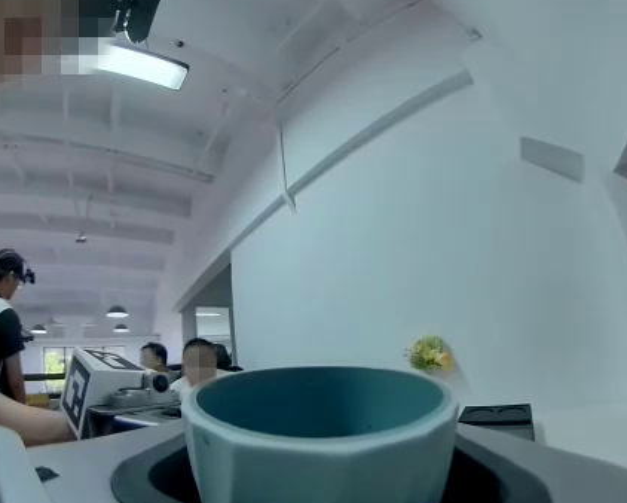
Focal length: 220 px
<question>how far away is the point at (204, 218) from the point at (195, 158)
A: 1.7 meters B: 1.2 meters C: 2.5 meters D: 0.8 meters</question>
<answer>D</answer>
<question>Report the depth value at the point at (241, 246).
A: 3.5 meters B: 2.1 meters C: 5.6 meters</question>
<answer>B</answer>
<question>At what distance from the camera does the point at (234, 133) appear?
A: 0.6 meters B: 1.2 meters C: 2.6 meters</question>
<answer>C</answer>
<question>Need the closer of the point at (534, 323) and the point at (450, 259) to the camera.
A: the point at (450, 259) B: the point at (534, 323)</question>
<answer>B</answer>
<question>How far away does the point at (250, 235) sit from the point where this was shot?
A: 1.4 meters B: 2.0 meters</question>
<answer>B</answer>
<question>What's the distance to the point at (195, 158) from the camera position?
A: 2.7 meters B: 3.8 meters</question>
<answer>A</answer>
